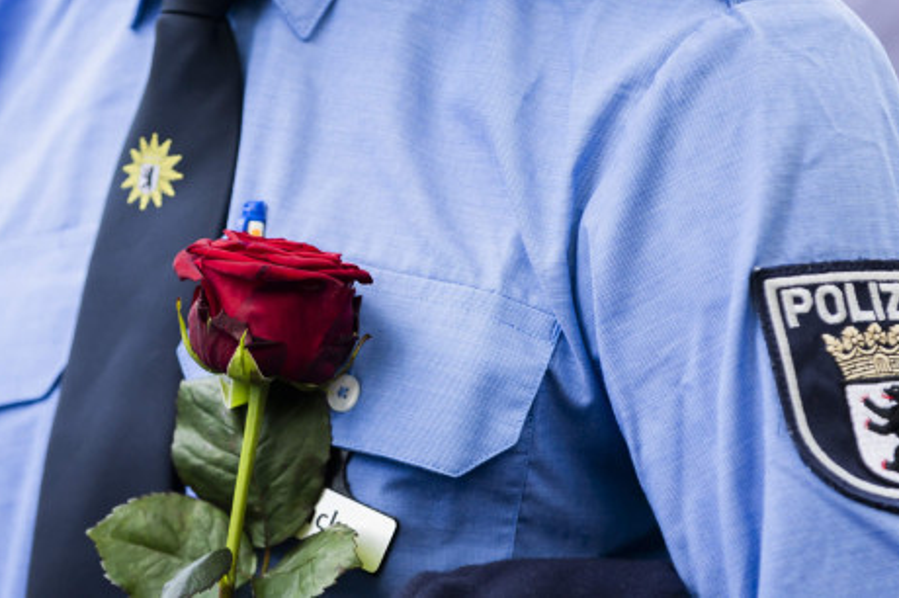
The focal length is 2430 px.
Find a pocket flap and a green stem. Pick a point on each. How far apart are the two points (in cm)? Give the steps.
Pocket flap: at (444, 374), depth ≈ 89.0 cm
Green stem: at (245, 477), depth ≈ 87.0 cm
Offset in the image plane ≈ 8.1 cm
Depth offset = 89.0 - 87.0 = 2.0 cm
Straight-line distance = √(offset in the image plane² + depth offset²) = √(8.1² + 2.0²) = 8.3 cm
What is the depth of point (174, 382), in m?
0.918
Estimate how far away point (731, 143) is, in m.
0.850
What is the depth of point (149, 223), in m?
0.953
